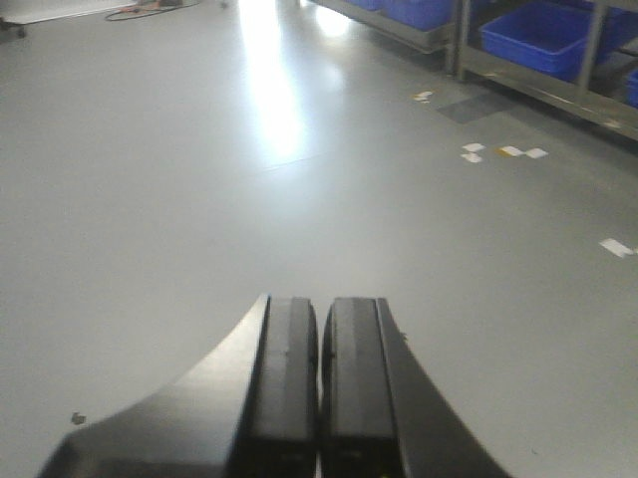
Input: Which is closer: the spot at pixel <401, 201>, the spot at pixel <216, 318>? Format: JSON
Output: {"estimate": "spot at pixel <216, 318>"}
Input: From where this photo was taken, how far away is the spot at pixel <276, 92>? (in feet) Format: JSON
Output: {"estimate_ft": 8}
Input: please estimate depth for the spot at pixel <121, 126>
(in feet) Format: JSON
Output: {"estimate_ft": 8}
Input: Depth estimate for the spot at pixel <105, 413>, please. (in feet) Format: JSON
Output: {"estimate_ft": 4}
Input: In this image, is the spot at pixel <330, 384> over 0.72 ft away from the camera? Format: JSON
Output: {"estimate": false}
